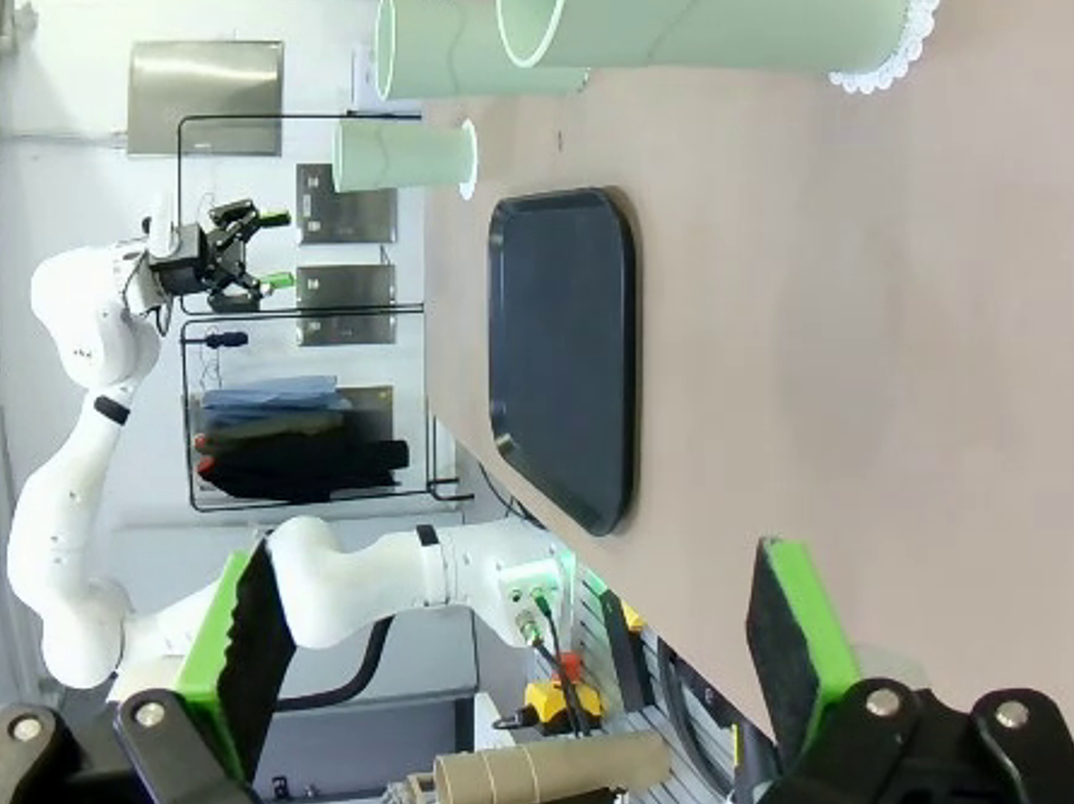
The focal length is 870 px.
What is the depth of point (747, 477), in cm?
46.9
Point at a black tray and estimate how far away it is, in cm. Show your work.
Pixel: (559, 249)
Edge pixels: (562, 193), (562, 509)
Span in pixels = 509 − 193 = 316 px
Physical span ≈ 26.2 cm
Distance = focal length × physical span ÷ span in pixels = 870 × 26.2 ÷ 316 = 72.1 cm
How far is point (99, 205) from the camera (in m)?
4.120
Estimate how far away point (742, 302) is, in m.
0.468
